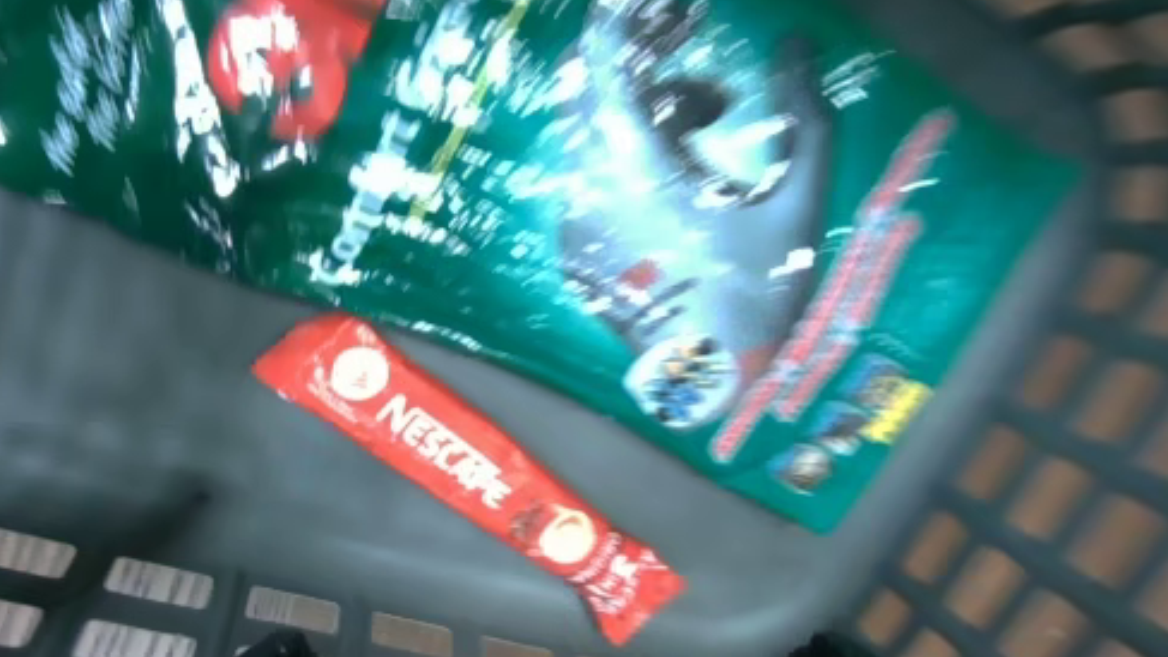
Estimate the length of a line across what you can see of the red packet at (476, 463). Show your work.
True span ~ 2.7 cm
Edges: (448, 502), (501, 431)
Span in the image = sqrt((501 - 448)**2 + (502 - 431)**2) = 89 px
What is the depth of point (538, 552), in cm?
24.6
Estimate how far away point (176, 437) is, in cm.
21.8
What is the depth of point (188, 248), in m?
0.187
